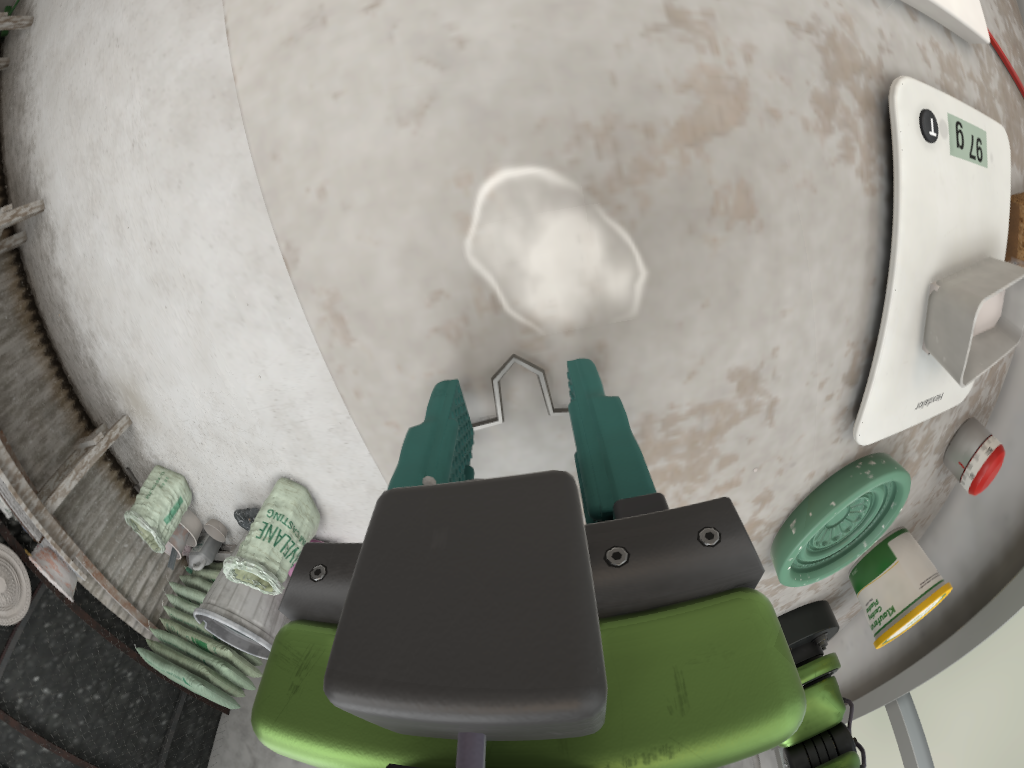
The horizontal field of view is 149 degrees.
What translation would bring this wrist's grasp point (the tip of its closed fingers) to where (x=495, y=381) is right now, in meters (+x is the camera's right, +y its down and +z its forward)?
(-0.010, -0.007, 0.011)

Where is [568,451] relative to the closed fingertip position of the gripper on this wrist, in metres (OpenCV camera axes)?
(0.026, 0.028, 0.036)

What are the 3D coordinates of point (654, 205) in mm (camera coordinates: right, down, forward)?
(55, -69, 132)

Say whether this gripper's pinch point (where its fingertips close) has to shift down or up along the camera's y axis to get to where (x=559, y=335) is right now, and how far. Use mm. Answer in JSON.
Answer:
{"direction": "up", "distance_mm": 26}

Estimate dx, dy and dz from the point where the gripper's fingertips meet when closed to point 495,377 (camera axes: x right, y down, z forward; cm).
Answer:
(-1.0, -0.9, 1.0)

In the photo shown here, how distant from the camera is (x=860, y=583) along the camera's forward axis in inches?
10.95

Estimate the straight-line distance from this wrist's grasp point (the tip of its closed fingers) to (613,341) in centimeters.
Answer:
4.8

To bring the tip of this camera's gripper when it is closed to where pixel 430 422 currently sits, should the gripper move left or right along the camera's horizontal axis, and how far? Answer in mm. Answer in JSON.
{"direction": "left", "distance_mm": 30}

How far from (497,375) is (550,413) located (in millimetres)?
31

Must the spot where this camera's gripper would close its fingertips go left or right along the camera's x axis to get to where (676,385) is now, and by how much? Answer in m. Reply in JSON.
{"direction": "right", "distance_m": 0.076}

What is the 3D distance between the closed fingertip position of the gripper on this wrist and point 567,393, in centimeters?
2.9

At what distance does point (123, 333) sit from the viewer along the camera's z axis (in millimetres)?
1076

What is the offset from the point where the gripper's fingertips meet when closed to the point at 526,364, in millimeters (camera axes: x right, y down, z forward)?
(4, -14, 6)

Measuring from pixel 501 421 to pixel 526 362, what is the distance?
0.032 m

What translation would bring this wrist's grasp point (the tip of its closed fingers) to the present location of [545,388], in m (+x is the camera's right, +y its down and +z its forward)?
(0.012, -0.004, 0.012)

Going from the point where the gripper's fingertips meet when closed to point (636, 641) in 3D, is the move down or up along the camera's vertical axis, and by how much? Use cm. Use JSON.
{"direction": "down", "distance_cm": 3.3}

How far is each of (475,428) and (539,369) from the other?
43mm

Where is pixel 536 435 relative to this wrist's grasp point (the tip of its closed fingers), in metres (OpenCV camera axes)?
(0.010, 0.019, 0.031)

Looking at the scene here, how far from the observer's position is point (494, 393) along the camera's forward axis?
0.173 meters

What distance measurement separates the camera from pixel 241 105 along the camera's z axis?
4.13 inches
